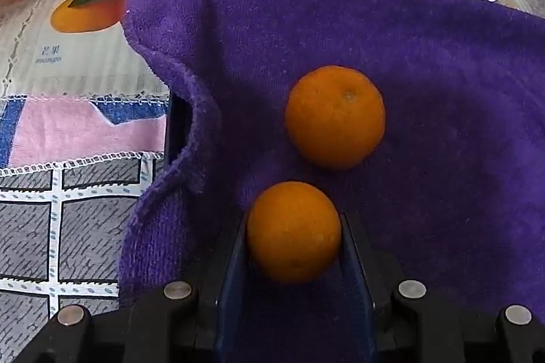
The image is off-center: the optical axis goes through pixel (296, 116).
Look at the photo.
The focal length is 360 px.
[request] What would the coordinates of the round orange tangerine be in the camera's reference frame (x right, y down, z forward), in centimeters?
[reply] (0.0, 2.8, 9.9)
